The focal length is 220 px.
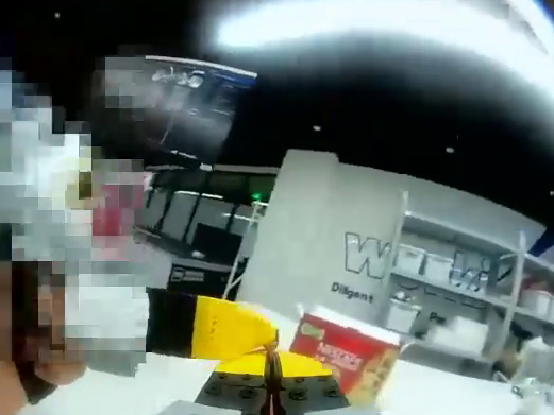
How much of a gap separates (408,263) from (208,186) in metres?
3.807

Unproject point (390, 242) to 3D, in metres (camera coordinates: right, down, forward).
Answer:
(1.376, 0.382, 2.451)

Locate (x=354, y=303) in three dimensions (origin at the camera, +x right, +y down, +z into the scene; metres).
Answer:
(0.938, 1.112, 2.392)

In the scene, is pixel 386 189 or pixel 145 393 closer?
pixel 145 393

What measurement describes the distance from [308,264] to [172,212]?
3243mm

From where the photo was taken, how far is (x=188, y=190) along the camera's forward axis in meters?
4.574

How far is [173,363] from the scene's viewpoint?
330 mm

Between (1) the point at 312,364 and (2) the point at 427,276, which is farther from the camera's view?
(2) the point at 427,276

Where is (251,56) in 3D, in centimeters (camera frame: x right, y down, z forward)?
(-22.6, -145.9, 178.7)

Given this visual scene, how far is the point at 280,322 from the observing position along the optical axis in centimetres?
91.1

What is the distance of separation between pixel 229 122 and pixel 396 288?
2513mm

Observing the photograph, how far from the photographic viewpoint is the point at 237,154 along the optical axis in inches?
155.58

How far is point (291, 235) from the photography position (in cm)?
277.0

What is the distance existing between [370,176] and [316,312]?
2705 millimetres

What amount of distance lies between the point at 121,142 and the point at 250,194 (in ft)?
11.452

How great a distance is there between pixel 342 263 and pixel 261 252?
1052 mm

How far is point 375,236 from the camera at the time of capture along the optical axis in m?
2.557

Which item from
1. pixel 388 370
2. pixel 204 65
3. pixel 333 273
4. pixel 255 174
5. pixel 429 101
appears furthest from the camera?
pixel 255 174

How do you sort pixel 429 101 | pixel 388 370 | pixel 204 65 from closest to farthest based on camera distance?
pixel 388 370
pixel 204 65
pixel 429 101

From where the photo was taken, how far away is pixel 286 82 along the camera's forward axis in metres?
2.035

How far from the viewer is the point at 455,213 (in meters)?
2.172

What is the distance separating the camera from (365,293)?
7.800 feet
